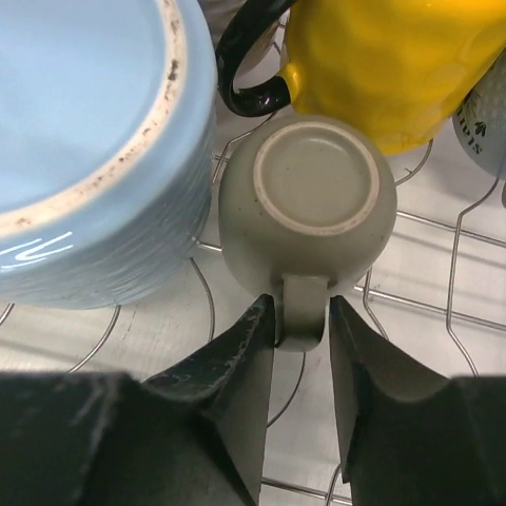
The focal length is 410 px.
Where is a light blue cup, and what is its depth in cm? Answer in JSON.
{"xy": [92, 92], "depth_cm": 8.9}
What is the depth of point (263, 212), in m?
0.126
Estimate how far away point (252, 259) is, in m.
0.135
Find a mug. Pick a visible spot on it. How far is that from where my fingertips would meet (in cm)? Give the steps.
Where the fingertips would meet: at (302, 304), depth ≈ 14.9 cm
Mug: at (308, 197), depth ≈ 12.8 cm
Forward = object depth - fingertip depth = 12.8 - 14.9 = -2.1 cm
Right of the fingertips ≈ 0.2 cm
Down from the fingertips ≈ -3.6 cm
Straight-line distance = √(forward² + right² + down²) = √((-2.1)² + 0.2² + (-3.6)²) = 4.2 cm
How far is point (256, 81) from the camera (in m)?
0.239
